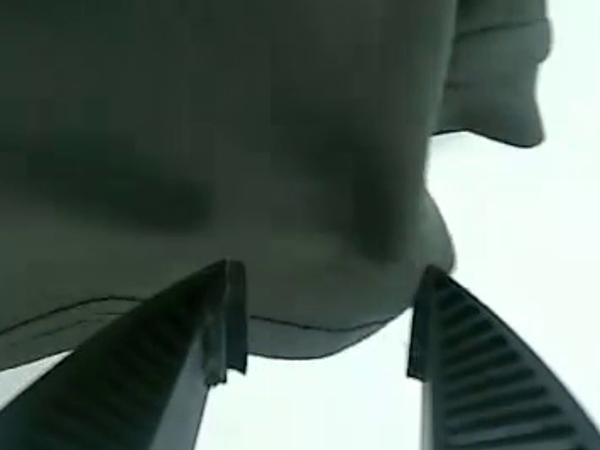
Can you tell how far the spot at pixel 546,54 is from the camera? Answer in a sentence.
Judging by eye, the spot at pixel 546,54 is 16.4 cm from the camera.
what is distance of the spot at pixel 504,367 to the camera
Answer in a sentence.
From where the picture was taken, the spot at pixel 504,367 is about 10.5 cm away.
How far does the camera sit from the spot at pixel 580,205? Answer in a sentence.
From where the picture was taken, the spot at pixel 580,205 is about 17.9 cm away.
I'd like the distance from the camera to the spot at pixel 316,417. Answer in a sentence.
The distance from the camera to the spot at pixel 316,417 is 18.9 cm.
